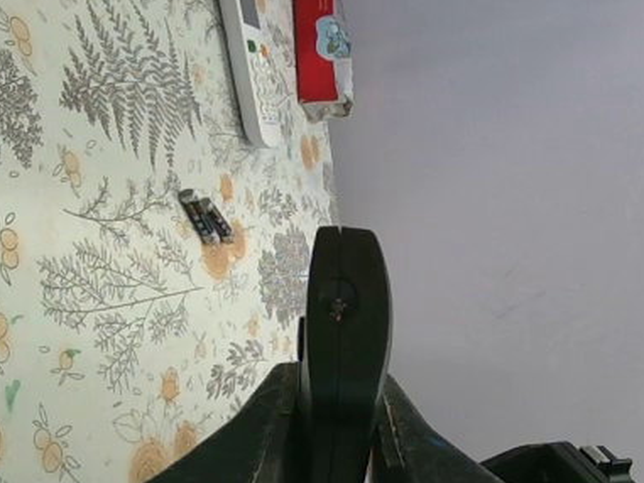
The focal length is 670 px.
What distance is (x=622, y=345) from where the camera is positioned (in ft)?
2.522

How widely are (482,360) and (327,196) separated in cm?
28.2

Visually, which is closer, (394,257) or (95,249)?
(95,249)

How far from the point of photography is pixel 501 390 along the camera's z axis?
808 millimetres

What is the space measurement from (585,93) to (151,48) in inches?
22.34

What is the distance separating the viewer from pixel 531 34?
2.681ft

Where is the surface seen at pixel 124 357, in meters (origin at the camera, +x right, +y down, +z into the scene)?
(-0.100, 0.059, 0.334)

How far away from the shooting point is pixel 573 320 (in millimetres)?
786

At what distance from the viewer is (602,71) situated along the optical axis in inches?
31.13

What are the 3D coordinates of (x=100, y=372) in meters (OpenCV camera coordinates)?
(-0.105, 0.062, 0.313)

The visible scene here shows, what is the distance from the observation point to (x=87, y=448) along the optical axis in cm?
29.3

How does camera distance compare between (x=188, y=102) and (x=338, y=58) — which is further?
(x=338, y=58)

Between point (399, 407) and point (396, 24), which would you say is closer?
point (399, 407)

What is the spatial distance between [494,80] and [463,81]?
37mm

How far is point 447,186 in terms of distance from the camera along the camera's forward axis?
0.838m

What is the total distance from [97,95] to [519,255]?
58.8 centimetres

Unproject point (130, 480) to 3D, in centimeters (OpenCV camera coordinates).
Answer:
(-9.4, 11.8, 32.1)

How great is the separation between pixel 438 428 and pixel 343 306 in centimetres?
77.2

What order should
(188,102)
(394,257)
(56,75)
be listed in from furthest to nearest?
1. (394,257)
2. (188,102)
3. (56,75)

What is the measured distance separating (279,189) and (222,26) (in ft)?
0.490

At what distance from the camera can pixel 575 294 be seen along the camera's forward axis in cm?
78.7

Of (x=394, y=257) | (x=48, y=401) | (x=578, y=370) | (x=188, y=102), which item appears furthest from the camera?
(x=394, y=257)

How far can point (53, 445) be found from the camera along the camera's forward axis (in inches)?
10.76
